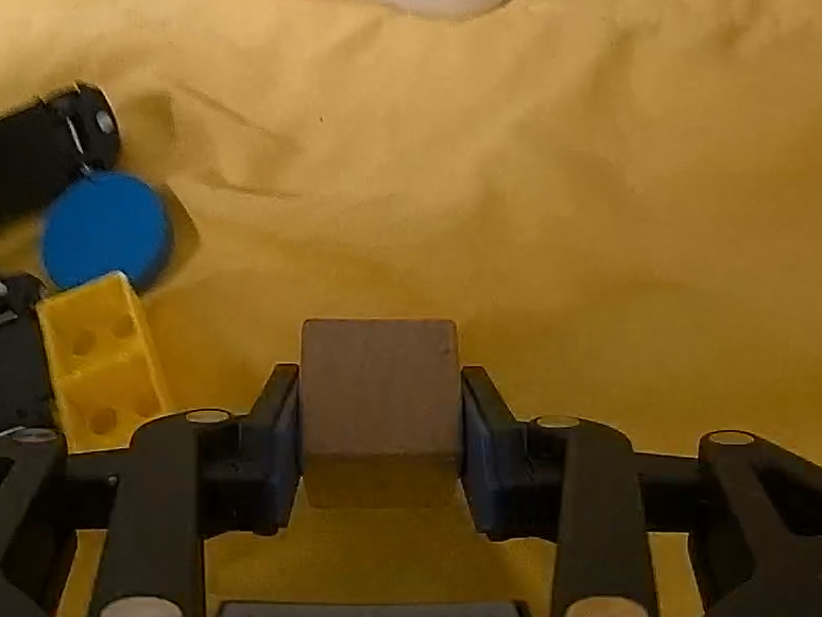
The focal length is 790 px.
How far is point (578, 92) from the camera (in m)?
0.229
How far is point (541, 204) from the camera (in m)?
0.205
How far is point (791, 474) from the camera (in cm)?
7.7
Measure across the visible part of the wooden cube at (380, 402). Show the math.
Real span ≈ 3.2 cm
Edges: (380, 320), (380, 507)
Span in the image = 507 - 320 = 187 px
